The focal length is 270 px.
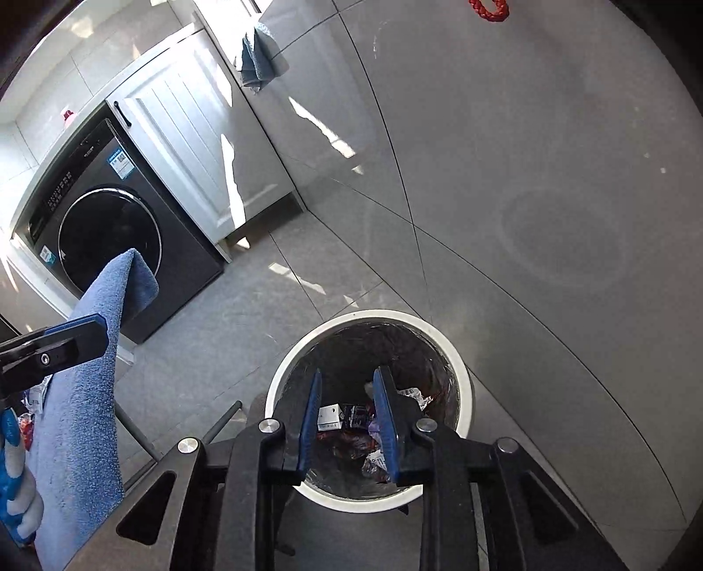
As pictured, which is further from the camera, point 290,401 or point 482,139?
point 482,139

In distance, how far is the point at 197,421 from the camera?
670 mm

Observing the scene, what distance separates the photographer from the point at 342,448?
393 millimetres

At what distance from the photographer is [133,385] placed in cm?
87.1

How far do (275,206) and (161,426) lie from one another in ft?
3.381

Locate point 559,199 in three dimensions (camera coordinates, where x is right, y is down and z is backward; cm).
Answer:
(14.2, -7.1, -12.8)

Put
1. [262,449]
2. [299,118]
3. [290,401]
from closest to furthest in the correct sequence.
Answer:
[262,449] → [290,401] → [299,118]

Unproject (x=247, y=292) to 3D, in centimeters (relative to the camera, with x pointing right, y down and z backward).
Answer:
(-35.5, -4.7, -92.3)

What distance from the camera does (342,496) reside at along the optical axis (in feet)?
0.779

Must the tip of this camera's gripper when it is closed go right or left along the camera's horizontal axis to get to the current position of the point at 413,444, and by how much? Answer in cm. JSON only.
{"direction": "right", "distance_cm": 1.8}

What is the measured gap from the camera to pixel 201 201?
0.854 meters

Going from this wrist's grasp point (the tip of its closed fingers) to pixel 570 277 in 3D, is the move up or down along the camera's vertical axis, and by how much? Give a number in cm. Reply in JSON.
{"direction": "up", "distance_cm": 5.9}

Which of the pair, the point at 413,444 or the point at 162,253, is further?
the point at 162,253

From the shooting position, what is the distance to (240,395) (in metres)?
0.681

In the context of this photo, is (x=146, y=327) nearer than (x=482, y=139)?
No

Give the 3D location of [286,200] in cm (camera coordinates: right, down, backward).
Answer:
(-27.7, -48.3, -114.7)

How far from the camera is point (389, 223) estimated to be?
17.48 inches

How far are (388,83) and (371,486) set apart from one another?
46.7 centimetres

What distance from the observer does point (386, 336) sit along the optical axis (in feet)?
1.210

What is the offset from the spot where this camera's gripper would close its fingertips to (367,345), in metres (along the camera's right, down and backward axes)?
(0.028, 0.021, -0.264)

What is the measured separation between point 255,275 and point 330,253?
0.303m

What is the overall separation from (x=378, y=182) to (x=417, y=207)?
0.284ft

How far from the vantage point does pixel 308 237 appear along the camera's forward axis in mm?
980

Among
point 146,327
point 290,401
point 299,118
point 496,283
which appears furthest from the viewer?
point 146,327

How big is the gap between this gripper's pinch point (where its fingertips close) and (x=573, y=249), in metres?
0.179

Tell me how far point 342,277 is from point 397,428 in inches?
28.95

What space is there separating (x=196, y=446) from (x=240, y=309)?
88.2 centimetres
